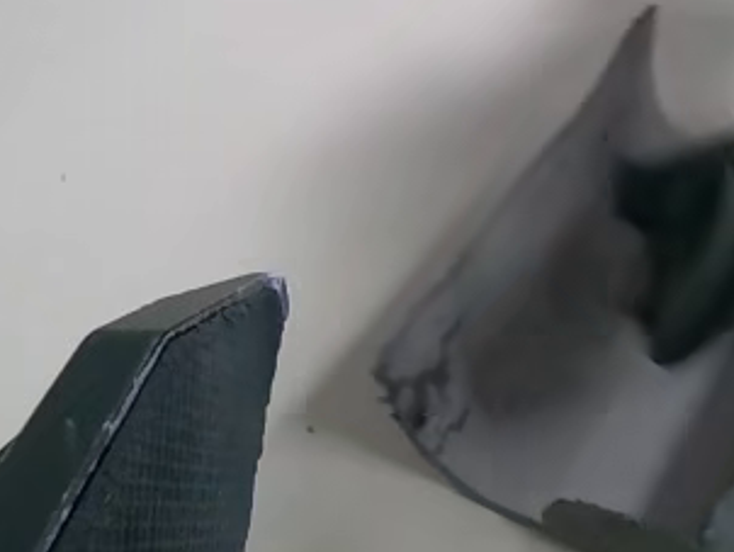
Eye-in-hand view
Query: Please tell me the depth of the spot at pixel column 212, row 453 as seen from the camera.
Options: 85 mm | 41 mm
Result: 85 mm
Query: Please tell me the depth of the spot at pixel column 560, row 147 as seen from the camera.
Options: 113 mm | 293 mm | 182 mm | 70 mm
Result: 293 mm
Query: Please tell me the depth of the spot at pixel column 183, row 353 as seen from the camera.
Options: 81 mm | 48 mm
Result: 81 mm
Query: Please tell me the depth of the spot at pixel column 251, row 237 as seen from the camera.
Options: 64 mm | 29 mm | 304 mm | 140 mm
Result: 304 mm
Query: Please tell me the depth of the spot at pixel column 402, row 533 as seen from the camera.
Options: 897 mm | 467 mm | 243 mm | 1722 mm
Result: 243 mm
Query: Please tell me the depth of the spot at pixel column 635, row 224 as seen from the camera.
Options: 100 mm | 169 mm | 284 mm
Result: 284 mm
